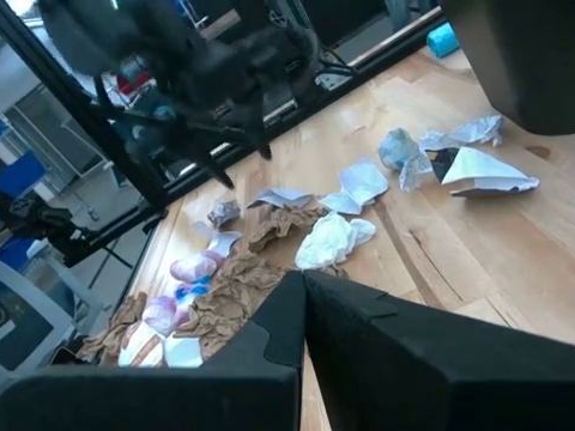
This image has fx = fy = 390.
nearer item, point (x=219, y=207) vs point (x=483, y=171): Point (x=483, y=171)
nearer item, point (x=12, y=92) vs point (x=84, y=20): Point (x=84, y=20)
nearer item, point (x=530, y=42) vs point (x=7, y=363): Point (x=530, y=42)
